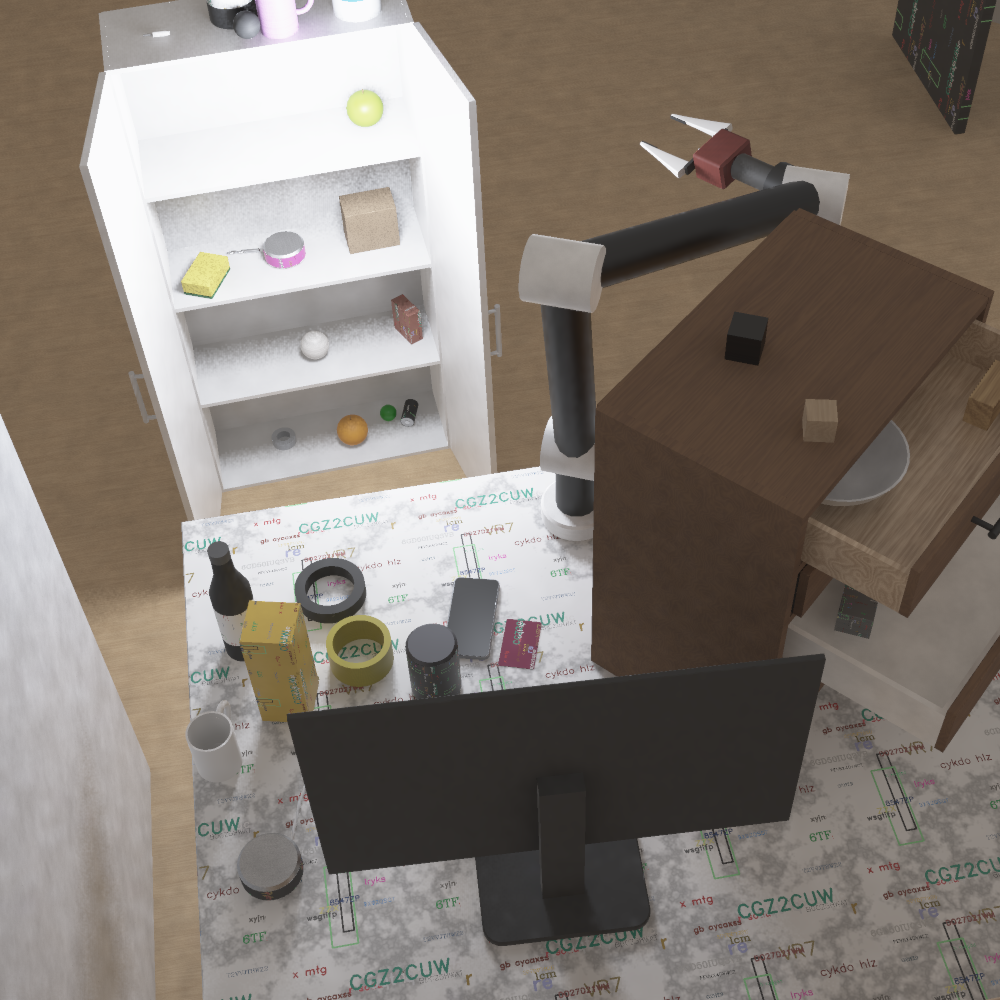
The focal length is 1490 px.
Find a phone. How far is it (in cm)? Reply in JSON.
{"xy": [473, 615], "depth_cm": 225.0}
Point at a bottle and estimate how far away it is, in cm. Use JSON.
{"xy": [228, 597], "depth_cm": 210.9}
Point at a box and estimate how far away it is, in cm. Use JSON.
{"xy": [279, 659], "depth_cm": 202.5}
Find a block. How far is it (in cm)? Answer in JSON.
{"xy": [985, 399], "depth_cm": 185.8}
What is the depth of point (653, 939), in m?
1.92
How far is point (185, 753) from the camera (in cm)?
297.1
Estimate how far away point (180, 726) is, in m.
3.01
